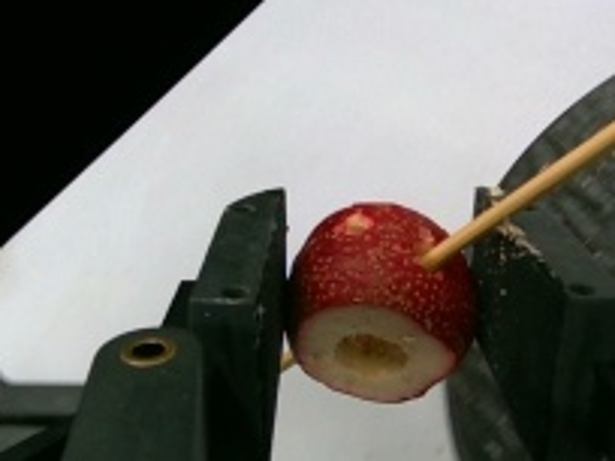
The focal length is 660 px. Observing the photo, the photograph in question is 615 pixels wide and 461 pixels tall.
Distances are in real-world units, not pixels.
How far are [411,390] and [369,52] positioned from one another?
288mm

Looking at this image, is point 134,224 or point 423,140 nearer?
point 423,140

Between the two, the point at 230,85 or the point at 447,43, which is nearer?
the point at 447,43

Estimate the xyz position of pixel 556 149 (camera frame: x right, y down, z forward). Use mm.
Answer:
(81, -27, 210)

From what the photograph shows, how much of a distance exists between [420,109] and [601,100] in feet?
0.335

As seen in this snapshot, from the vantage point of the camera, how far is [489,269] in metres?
0.092

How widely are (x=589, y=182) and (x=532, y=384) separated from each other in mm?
141

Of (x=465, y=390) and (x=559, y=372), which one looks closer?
(x=559, y=372)

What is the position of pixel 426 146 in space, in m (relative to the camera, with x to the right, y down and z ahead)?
(0.052, -0.037, 0.283)

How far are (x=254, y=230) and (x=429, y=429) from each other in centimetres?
13.2

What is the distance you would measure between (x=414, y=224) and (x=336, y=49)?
1.002 feet

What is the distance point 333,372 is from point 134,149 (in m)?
0.374

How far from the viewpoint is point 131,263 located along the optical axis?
36.0 centimetres

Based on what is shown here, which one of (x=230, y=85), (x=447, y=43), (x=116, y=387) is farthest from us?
(x=230, y=85)

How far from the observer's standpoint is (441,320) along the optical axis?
0.288 feet

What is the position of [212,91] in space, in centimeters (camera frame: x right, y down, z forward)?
(-6.2, -9.2, 43.2)

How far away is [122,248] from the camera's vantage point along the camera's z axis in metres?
0.374

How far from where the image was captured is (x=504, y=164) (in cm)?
25.1

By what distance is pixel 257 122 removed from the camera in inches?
14.88

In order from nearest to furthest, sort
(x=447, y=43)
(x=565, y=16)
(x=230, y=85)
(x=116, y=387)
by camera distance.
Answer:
(x=116, y=387), (x=565, y=16), (x=447, y=43), (x=230, y=85)

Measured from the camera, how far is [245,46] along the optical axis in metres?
0.449

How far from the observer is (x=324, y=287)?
0.090 m

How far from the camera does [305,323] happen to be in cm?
9.3
